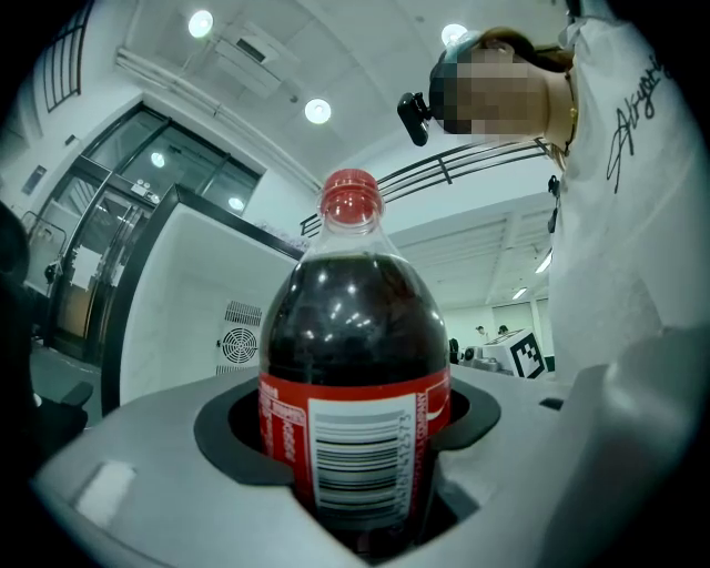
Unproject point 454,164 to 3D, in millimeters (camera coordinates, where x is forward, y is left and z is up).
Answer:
(1864, -1400, 1641)

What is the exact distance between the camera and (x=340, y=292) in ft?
0.231

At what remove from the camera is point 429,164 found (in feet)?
6.907

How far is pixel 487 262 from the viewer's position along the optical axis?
9.130ft

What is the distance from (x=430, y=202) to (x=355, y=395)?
2.346 m

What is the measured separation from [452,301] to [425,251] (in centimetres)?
284.1

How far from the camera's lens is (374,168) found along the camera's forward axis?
2705mm

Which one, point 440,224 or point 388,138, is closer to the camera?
point 440,224

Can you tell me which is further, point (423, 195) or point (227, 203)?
point (227, 203)

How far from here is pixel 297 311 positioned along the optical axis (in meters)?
0.069

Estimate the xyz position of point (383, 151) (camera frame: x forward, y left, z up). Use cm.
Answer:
(274.9, -55.7, 252.8)

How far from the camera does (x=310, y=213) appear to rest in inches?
145.59

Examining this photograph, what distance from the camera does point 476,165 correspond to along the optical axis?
1665 millimetres

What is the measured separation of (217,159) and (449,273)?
544.5cm

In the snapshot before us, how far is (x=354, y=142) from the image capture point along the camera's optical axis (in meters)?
2.773

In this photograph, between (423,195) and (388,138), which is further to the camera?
(388,138)

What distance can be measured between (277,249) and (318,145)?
3.892 meters

